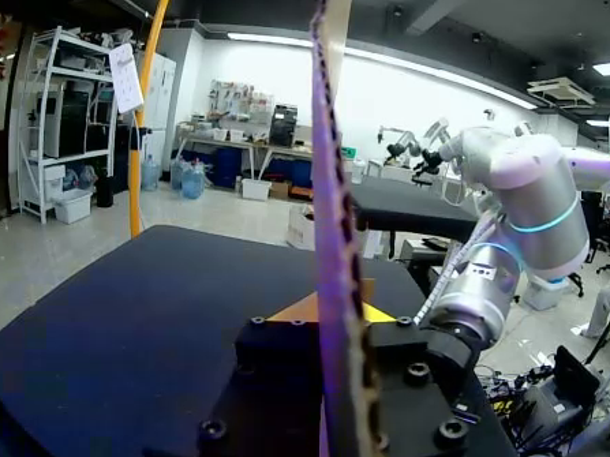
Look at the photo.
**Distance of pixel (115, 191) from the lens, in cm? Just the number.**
318.0

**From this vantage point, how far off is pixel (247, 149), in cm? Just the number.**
441.0

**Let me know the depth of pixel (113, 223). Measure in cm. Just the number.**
239.3

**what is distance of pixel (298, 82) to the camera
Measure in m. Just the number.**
4.402

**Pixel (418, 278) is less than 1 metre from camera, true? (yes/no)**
no

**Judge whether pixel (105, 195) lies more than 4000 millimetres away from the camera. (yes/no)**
no

